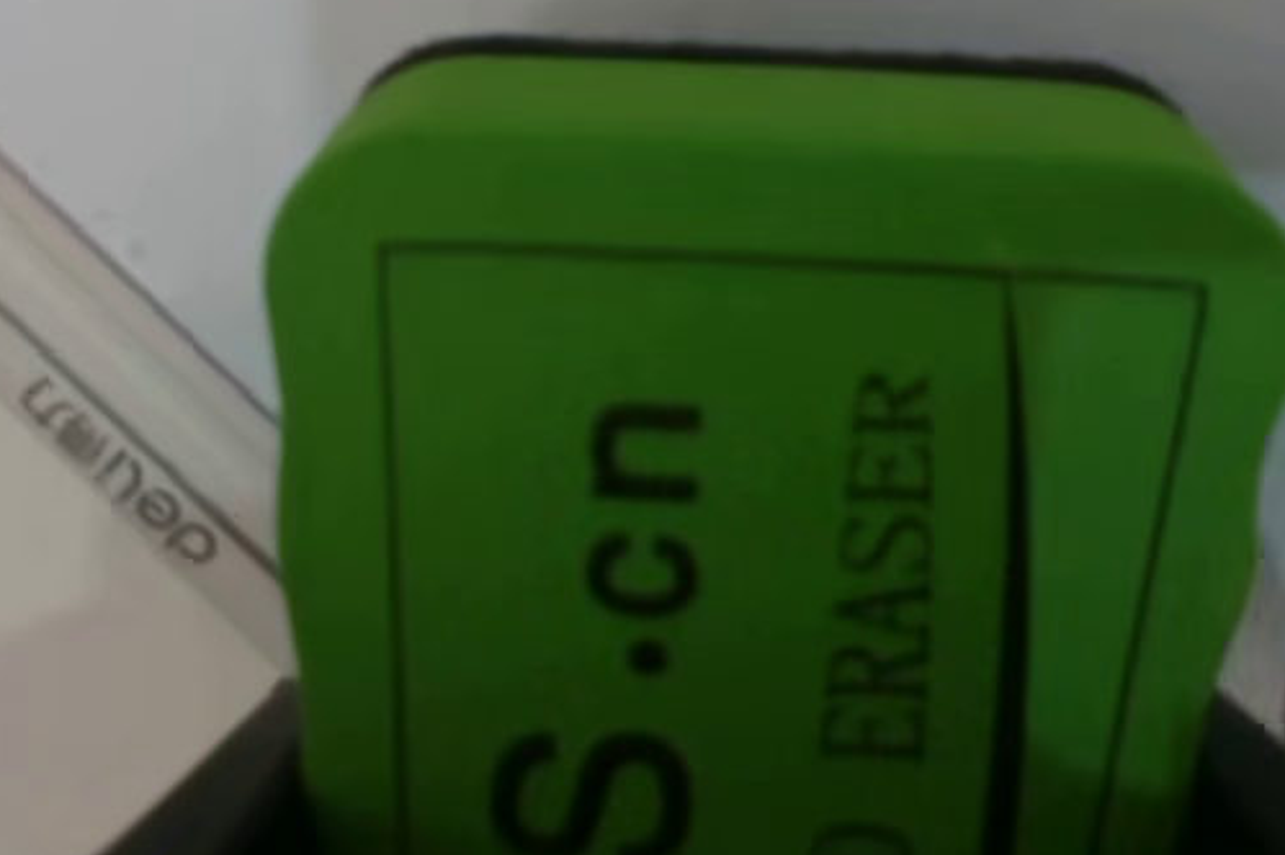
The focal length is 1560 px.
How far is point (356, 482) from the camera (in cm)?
8.6
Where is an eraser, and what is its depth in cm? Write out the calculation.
Position in the image: (768, 557)
Edge pixels: (281, 503), (1255, 503)
Size in pixels = 1255 − 281 = 974 px
Real size ≈ 5.3 cm
Depth = focal length × real size / size in pixels = 1560 × 5.3 / 974 = 8.5 cm
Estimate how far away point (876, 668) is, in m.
0.090
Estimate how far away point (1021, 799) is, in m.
0.093
